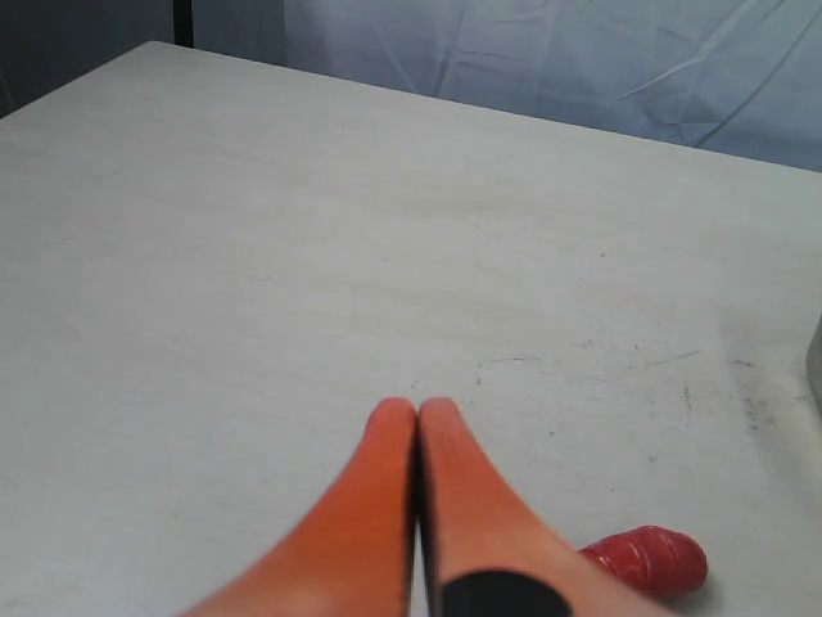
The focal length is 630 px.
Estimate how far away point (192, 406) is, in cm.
31.8
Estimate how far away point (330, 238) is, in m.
0.447
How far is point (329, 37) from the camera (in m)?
0.745
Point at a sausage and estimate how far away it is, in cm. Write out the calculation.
Pixel: (660, 562)
Edges: (614, 535), (701, 586)
Apparent size = sqrt((701 - 614)^2 + (586 - 535)^2) = 101 px
Actual size: about 4.1 cm
Distance from the camera = focal length * actual size / apparent size = 630 * 4.1 / 101 = 25.6 cm
